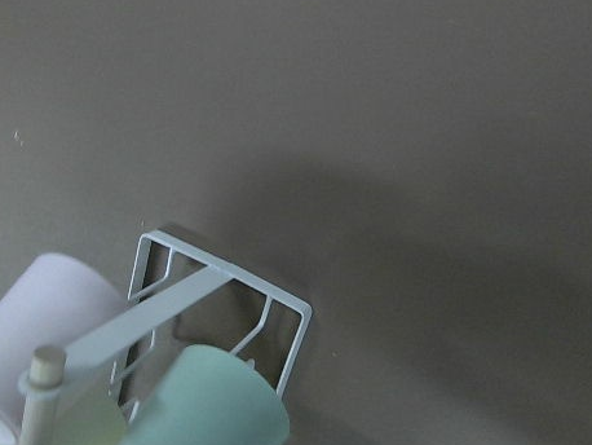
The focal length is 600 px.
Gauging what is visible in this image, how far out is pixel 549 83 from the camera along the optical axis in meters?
0.247

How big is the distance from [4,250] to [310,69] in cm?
33.5

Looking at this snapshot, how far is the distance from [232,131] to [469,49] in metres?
0.138

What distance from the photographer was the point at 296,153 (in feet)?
1.057

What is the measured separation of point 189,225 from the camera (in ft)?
1.263

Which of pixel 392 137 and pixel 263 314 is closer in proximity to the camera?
pixel 392 137

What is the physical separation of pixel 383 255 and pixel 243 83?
0.117 meters

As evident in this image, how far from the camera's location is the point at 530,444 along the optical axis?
313 mm

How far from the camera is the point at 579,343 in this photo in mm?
284

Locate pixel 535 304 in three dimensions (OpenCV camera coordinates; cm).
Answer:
(11.6, 4.0, 28.9)

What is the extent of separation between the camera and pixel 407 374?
0.336 m

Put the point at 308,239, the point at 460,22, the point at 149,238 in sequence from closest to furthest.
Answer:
the point at 460,22 → the point at 308,239 → the point at 149,238

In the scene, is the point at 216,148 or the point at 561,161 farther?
the point at 216,148

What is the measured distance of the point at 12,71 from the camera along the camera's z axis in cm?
39.6

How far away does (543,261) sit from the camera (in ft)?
0.913

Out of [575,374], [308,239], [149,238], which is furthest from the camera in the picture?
[149,238]

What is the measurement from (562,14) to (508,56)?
0.025 meters

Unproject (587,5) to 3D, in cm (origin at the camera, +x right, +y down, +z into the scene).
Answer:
(10.9, -8.1, 22.6)

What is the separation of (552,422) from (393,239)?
12.4cm

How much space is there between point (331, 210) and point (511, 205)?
0.308 feet

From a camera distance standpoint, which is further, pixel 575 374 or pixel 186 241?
pixel 186 241

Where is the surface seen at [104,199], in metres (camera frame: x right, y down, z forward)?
(-0.132, -0.015, 0.415)

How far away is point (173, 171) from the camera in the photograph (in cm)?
37.2
